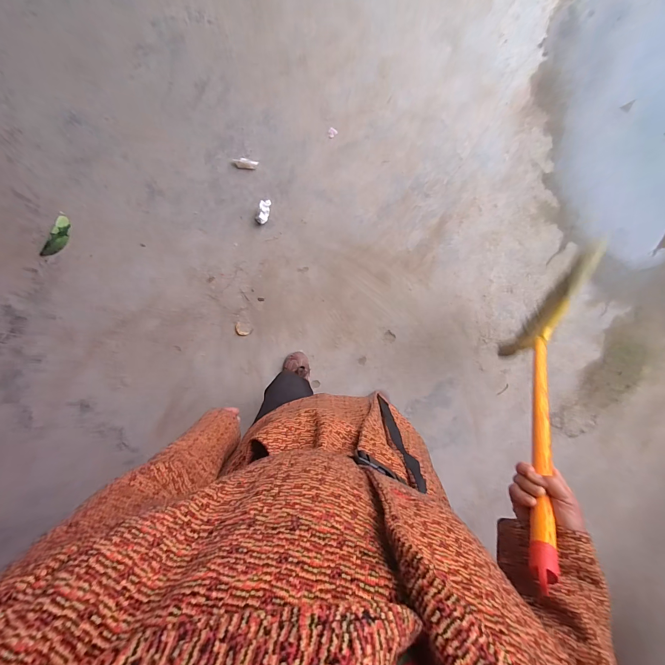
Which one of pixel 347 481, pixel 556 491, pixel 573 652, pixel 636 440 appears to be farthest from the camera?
pixel 636 440

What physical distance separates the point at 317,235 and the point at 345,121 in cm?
41.8

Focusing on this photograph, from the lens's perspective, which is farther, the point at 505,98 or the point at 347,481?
the point at 505,98

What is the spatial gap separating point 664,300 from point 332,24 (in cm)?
164.6

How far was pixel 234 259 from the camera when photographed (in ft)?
3.784

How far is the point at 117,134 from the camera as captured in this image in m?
1.105

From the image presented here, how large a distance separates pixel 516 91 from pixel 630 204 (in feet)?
2.060

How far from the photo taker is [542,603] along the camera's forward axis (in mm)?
344

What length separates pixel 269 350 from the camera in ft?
3.884

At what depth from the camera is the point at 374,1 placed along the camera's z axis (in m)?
1.110

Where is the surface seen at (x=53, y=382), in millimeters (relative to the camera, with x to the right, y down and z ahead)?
(-1022, 183, 1138)

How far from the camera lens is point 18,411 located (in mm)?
1118

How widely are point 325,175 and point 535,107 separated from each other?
83.9 cm

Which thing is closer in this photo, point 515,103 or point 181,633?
point 181,633

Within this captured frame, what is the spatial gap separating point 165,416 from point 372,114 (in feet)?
4.456

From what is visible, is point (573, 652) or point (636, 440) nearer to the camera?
point (573, 652)

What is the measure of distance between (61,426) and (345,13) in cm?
182.2

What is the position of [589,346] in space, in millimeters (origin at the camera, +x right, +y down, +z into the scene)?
(1024, 57, 1239)

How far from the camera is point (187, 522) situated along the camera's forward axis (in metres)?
0.211

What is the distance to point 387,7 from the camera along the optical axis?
3.627 ft

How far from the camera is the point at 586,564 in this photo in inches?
13.56

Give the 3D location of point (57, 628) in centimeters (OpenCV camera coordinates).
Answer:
(-12.2, 13.2, 13.8)

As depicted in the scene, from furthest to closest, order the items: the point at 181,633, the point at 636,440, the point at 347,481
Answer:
the point at 636,440 → the point at 347,481 → the point at 181,633
